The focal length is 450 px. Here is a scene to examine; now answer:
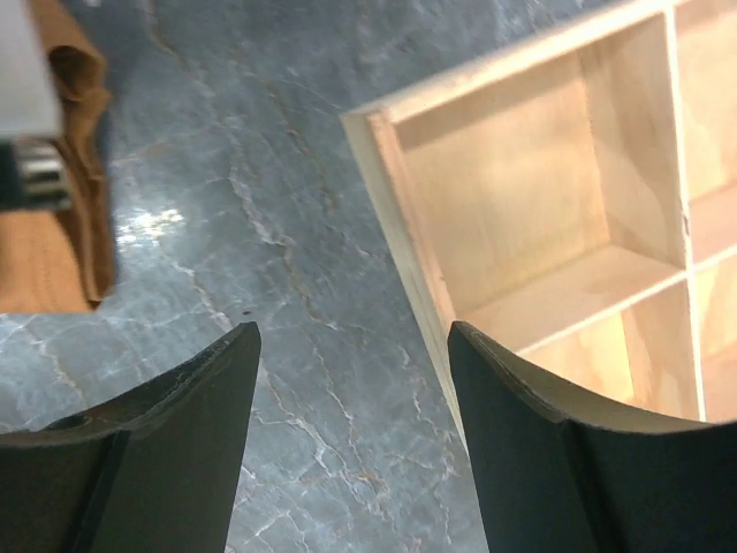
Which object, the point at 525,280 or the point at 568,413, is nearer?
the point at 568,413

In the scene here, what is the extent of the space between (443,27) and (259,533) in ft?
0.87

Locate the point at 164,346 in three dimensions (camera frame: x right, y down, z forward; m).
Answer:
(-0.090, 0.030, 0.199)

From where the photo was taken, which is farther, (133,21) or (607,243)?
(607,243)

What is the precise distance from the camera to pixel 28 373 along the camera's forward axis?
0.619 ft

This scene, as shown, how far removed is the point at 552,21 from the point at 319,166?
0.12m

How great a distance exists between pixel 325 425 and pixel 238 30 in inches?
7.20

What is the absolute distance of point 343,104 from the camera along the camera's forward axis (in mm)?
185

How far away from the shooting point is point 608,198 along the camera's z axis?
221 millimetres

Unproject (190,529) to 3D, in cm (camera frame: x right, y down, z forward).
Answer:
(-3.6, 5.2, 9.2)

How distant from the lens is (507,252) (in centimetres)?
22.2

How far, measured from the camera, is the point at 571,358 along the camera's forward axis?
0.833 ft

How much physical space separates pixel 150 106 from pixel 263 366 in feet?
0.40

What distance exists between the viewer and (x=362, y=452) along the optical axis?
0.797ft

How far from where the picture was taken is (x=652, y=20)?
16.0cm

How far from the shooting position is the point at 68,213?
17.0cm

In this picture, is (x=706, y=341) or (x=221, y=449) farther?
(x=706, y=341)

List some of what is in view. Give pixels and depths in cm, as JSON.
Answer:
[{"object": "tray", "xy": [397, 196], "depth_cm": 15.2}]
